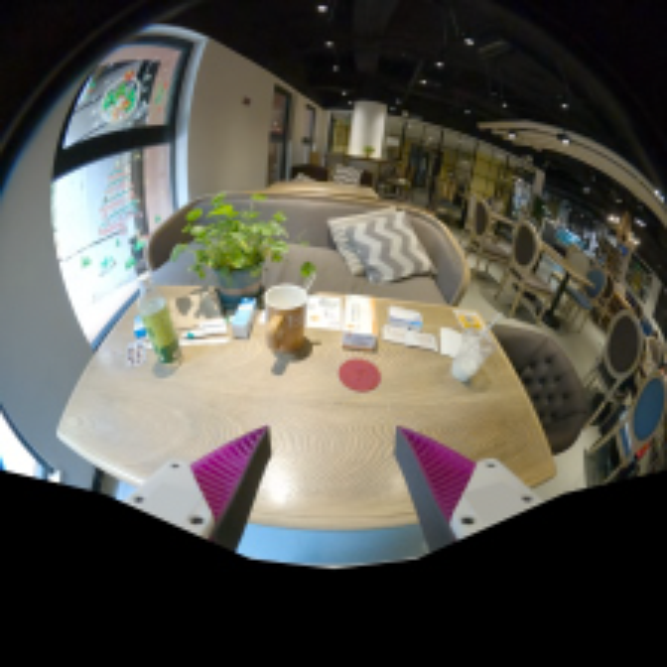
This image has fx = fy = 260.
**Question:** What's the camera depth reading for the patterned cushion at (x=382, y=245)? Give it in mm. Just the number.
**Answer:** 1321

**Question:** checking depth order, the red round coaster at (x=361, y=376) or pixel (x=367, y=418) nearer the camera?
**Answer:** pixel (x=367, y=418)

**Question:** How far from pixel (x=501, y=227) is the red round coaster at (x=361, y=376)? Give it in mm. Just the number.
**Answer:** 5071

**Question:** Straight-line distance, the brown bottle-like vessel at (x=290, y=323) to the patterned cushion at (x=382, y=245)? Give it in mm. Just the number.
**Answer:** 986

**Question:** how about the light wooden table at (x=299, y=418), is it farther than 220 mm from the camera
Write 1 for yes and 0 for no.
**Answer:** 1

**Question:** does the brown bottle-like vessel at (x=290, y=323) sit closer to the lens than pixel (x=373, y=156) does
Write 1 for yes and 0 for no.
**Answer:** 1

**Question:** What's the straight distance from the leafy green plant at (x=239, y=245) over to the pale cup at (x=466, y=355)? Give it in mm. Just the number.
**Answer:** 575

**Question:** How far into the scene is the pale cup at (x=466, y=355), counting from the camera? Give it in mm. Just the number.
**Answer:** 527

